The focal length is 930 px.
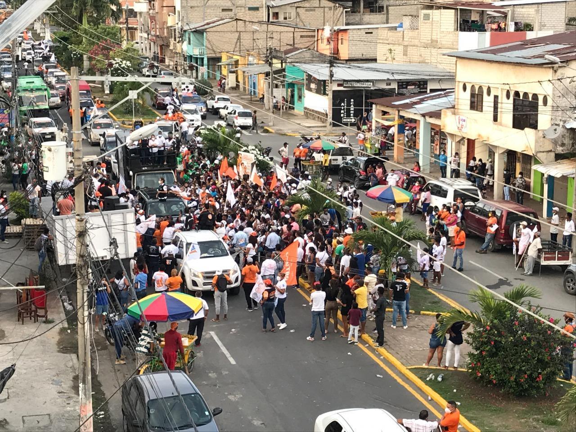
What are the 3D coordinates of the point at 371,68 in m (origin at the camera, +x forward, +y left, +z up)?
(59.47, -5.32, 9.44)

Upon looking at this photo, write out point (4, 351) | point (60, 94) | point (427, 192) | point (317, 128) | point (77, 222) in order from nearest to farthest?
point (77, 222), point (4, 351), point (427, 192), point (317, 128), point (60, 94)

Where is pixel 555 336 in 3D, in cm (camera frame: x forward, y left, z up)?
(1762, -507, -229)

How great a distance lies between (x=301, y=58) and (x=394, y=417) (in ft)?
178

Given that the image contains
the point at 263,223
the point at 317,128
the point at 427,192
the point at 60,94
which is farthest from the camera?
the point at 60,94

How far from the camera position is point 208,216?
2866cm

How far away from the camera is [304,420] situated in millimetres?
17375

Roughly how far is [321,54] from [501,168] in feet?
107

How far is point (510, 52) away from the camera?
37531 mm

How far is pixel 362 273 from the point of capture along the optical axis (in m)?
24.1

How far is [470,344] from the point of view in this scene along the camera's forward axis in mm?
18469

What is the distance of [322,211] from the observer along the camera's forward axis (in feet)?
95.3

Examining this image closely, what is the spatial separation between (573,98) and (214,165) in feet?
49.3

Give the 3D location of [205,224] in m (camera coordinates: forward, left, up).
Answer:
(28.62, 2.55, -0.26)

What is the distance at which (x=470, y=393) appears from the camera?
1823cm

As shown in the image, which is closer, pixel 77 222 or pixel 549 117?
pixel 77 222

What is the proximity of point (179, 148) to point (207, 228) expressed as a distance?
15.0m

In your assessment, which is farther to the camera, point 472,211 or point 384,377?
point 472,211

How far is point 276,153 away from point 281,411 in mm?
32377

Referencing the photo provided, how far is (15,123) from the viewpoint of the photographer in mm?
47562

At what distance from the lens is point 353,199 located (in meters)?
32.0

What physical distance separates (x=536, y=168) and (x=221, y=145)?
14801 millimetres

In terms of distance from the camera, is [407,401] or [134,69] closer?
[407,401]
